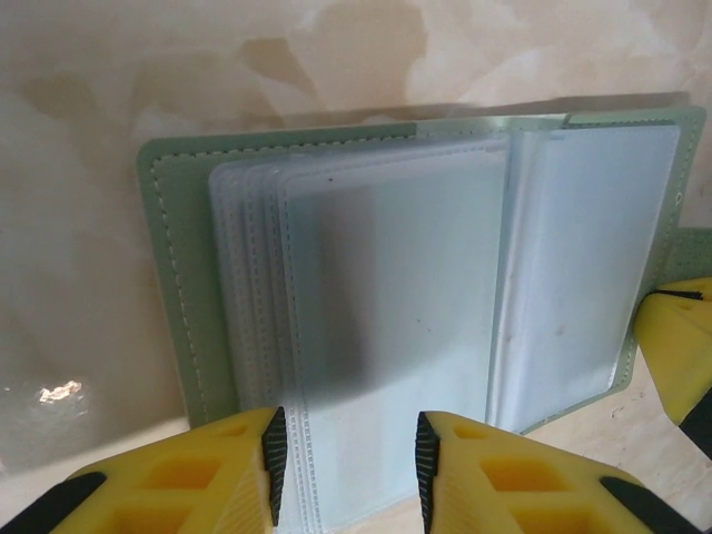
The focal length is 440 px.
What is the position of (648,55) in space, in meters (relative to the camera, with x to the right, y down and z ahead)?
(0.085, -0.061, 0.123)

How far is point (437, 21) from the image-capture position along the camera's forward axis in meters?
0.094

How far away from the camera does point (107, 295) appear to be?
0.276 ft

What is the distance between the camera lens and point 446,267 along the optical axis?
0.106 m

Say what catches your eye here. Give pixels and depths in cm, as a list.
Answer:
- open card holder (178,278): 8.7 cm

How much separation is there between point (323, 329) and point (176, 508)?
0.150ft

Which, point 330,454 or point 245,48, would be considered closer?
point 245,48

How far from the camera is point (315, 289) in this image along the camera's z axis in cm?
9.2

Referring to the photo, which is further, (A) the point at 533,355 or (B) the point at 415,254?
(A) the point at 533,355

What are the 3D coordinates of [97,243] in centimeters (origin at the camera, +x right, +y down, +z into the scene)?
(-4.7, -0.5, 8.0)

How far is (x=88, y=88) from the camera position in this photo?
72mm

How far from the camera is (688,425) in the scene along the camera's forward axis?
135 millimetres

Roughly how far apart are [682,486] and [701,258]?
15.3 cm

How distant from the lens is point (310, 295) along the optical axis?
9.2 cm

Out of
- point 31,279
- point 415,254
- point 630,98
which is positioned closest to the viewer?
point 31,279

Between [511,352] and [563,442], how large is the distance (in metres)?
0.071

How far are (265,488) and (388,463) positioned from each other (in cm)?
4.9

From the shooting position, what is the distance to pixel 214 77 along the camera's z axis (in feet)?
0.261
